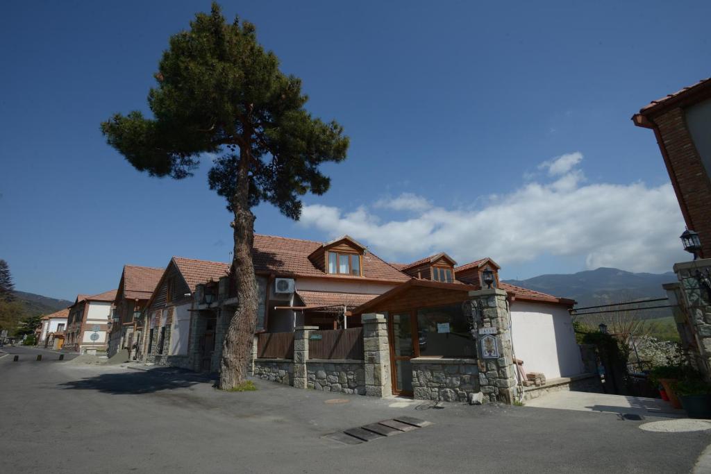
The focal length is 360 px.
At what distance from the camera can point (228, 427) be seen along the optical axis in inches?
329

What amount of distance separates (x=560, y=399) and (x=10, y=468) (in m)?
12.3

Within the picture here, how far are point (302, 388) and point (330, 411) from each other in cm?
430

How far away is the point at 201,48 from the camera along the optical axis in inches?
549

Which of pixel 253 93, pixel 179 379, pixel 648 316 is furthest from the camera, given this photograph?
pixel 648 316

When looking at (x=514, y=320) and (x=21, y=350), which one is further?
(x=21, y=350)

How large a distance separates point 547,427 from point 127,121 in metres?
17.4

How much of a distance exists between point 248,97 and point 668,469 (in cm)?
1533

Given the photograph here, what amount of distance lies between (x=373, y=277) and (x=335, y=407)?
1193 cm

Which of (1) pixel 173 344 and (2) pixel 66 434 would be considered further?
(1) pixel 173 344

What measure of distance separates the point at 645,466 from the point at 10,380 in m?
22.7

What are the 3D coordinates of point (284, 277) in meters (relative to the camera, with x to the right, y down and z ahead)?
(-3.79, 2.14, 19.36)

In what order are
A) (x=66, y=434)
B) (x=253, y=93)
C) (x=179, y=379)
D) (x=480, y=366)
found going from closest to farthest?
(x=66, y=434)
(x=480, y=366)
(x=253, y=93)
(x=179, y=379)

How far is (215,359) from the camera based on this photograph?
19562mm

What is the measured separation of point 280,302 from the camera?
19.6 meters

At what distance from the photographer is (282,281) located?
18906 millimetres

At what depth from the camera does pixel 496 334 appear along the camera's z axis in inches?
376

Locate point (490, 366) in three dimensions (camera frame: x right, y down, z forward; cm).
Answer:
(355, 339, 955)

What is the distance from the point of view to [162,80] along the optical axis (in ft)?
51.2

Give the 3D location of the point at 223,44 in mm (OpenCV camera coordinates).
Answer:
(-5115, -7504, 14133)

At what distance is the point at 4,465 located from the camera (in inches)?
214

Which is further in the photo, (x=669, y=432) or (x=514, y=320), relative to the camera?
(x=514, y=320)

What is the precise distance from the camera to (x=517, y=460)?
5523 mm
